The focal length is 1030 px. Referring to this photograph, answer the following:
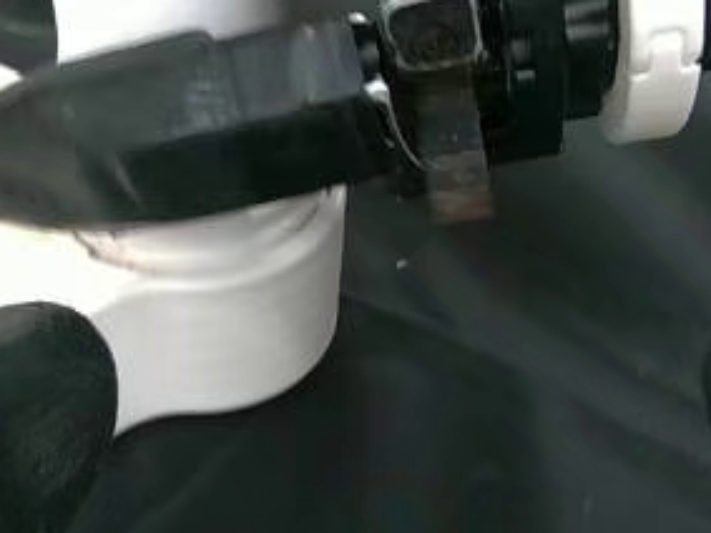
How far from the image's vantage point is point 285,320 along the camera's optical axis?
8.47 inches

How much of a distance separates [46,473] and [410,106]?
0.074m

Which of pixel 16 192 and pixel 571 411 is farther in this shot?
pixel 571 411

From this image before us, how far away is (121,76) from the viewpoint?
0.141m

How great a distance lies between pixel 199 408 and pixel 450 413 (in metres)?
0.059

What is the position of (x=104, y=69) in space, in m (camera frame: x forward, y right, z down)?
(0.143, -0.036, -0.028)

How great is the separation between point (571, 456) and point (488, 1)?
0.426 ft

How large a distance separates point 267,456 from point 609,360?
90 millimetres

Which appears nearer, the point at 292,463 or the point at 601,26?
the point at 601,26

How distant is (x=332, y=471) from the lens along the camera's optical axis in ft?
0.747

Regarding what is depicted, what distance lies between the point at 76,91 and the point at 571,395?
5.92 inches

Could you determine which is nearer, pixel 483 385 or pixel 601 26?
pixel 601 26

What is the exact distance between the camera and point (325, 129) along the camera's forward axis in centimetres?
13.8

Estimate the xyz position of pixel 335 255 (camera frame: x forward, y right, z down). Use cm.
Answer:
(21.7, -0.4, -0.3)

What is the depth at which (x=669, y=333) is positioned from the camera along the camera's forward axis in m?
0.261

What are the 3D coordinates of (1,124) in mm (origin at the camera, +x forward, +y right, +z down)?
(150, -53, -21)

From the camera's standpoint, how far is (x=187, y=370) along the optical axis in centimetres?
21.6

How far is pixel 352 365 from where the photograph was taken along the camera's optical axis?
247 mm

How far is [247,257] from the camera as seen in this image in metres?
0.192

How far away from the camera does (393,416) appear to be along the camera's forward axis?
0.783ft
